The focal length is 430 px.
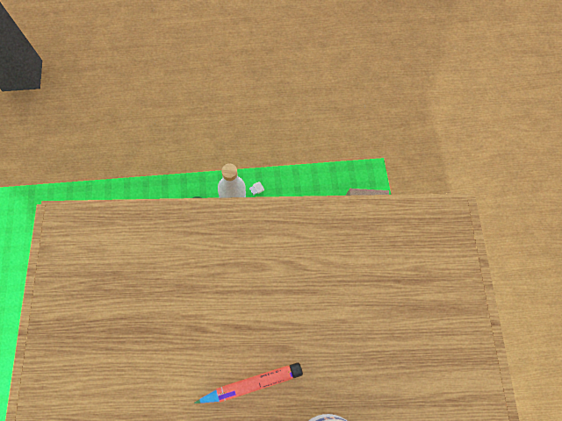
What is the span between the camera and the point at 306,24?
214.0cm

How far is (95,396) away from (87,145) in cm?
174.6

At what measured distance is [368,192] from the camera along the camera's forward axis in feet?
3.344

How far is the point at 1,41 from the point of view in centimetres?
162.2

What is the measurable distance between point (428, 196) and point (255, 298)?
18.8 cm

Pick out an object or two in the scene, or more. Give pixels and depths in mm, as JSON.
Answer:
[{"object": "pen", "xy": [253, 383], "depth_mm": 336}]

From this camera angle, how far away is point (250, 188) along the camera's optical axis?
1050 mm

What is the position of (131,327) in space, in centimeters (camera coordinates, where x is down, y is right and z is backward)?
(9.9, -12.7, -35.2)

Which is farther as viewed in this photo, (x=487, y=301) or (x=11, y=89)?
(x=11, y=89)

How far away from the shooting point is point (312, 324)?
14.32 inches

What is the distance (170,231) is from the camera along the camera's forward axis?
0.381 m

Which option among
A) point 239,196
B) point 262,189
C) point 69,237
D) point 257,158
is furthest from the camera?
point 257,158

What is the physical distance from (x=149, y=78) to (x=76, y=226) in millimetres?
1790

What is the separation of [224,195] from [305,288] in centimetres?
54.5

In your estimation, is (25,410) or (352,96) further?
(352,96)

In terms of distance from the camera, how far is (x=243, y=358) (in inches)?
13.83

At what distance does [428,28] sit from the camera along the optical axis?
2174 millimetres

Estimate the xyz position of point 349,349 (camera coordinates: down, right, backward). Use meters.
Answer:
(0.116, 0.057, -0.360)
